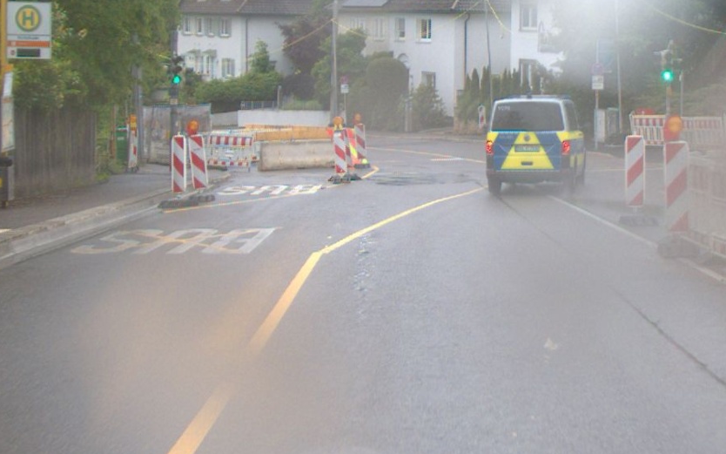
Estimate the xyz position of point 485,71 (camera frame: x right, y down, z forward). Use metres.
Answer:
(5.79, -7.02, 66.24)

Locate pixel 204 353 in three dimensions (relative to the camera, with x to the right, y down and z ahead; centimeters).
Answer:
(-108, 82, 983)

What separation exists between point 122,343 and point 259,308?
208 cm

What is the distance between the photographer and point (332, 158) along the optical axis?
44.0 m

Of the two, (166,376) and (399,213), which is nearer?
(166,376)

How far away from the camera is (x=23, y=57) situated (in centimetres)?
2403

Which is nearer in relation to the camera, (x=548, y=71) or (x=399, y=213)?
(x=399, y=213)

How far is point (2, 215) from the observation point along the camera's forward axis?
72.5ft

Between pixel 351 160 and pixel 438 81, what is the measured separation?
40.7 m

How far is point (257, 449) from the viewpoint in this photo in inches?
276

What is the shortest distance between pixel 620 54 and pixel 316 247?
34.5 metres

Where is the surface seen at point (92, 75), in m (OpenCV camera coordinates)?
(-5.59, -3.02, 29.59)

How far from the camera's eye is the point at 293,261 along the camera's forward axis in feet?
51.8

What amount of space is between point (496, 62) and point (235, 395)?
6927 centimetres

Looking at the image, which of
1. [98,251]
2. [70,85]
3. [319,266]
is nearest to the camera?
[319,266]

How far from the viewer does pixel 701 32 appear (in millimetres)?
55625

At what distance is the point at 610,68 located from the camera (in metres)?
48.8

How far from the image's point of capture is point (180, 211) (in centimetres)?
2492

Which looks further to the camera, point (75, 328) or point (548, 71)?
point (548, 71)

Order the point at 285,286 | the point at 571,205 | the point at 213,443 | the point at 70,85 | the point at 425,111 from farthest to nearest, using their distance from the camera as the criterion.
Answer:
the point at 425,111, the point at 70,85, the point at 571,205, the point at 285,286, the point at 213,443

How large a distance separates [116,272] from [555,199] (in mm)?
13138

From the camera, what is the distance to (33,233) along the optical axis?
59.2 ft

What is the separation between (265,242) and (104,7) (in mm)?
13553
